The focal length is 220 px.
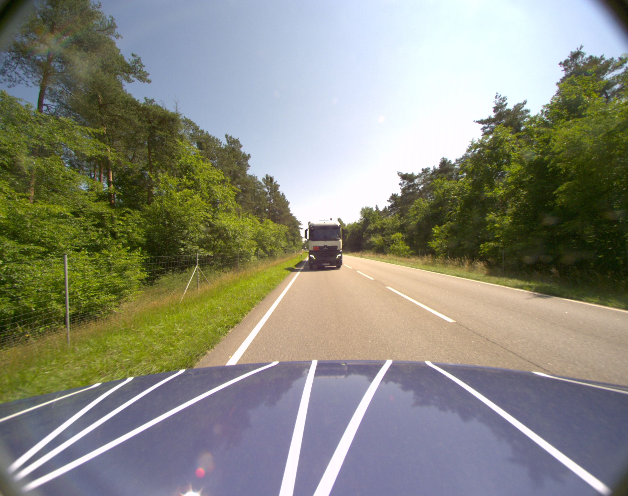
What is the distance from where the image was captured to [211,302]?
7047 mm

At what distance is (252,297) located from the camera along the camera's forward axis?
7430 millimetres

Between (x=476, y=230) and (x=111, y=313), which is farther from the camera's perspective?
(x=476, y=230)

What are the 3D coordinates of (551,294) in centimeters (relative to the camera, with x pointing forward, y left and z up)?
(682, -731, -135)

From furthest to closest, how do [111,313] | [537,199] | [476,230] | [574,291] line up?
[476,230] → [537,199] → [111,313] → [574,291]

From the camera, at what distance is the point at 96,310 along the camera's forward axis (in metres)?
7.24

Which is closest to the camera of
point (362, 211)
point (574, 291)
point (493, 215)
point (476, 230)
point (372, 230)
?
point (574, 291)

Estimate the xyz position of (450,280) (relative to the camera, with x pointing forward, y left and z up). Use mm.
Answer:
(10014, -6153, -1355)

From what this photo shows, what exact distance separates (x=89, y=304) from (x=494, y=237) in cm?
2069

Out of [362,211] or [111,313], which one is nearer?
[111,313]

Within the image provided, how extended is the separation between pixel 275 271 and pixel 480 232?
16644mm

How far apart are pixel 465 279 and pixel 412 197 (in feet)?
141

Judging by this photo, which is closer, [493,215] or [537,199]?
[537,199]

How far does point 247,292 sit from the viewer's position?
848 centimetres

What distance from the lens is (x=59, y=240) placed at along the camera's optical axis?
7517 mm

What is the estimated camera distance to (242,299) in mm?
7202

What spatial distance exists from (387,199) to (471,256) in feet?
196

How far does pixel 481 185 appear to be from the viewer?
20.6 m

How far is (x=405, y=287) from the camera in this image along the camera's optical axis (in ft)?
28.7

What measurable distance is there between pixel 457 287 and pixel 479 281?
1914 mm

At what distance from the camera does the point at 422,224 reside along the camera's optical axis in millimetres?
28731

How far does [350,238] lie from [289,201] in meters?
25.4

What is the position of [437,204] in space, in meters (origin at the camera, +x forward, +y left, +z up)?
(27.58, -15.29, 5.70)
